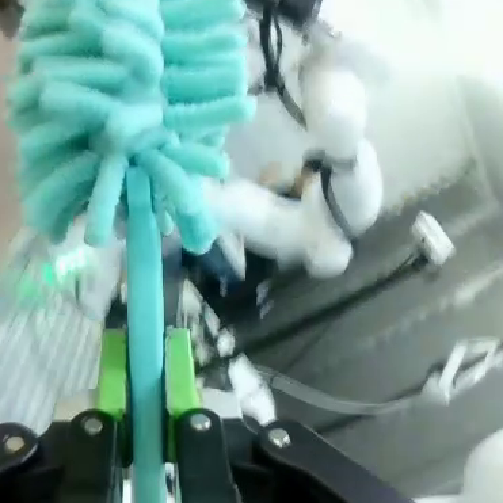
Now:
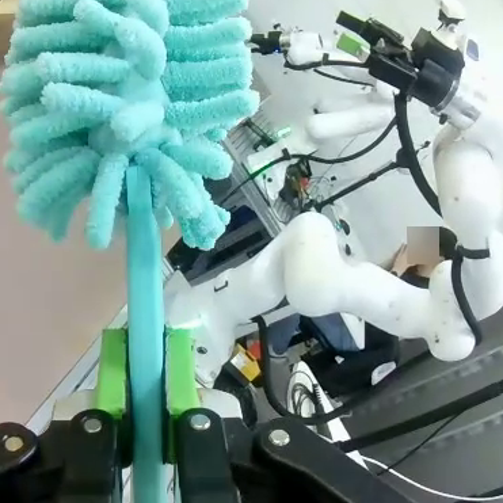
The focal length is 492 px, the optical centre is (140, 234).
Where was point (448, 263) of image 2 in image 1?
[317, 175]
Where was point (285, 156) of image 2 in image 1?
hidden
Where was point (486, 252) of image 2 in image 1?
[353, 163]
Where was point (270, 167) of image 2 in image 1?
hidden
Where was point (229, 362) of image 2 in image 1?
[117, 286]
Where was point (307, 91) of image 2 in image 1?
hidden
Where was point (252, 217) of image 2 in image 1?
hidden
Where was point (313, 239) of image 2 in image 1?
hidden
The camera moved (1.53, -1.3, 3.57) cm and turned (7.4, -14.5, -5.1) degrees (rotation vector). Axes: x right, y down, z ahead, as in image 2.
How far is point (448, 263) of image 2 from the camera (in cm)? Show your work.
In image 1: (317, 175)
Lens distortion: too large to triangulate
Depth by eye: about 79.3 cm
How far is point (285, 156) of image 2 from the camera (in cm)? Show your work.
In image 1: hidden, so can't triangulate
Depth by eye: about 196.7 cm
